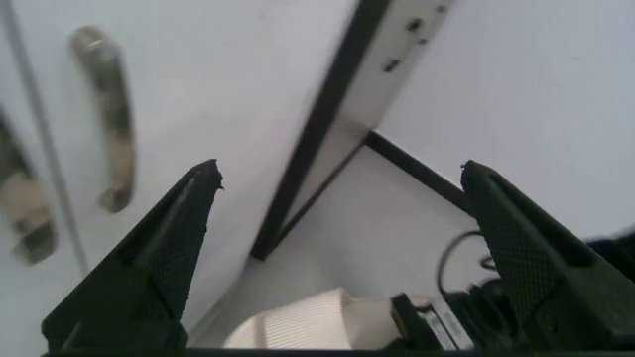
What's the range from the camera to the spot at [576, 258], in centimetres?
7.9 cm
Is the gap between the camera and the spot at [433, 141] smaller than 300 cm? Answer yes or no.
yes
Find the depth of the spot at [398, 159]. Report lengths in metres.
1.382 m
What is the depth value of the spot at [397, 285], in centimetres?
100.2 cm
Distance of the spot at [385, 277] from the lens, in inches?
39.6 in
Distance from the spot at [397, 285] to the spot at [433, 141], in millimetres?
617 mm
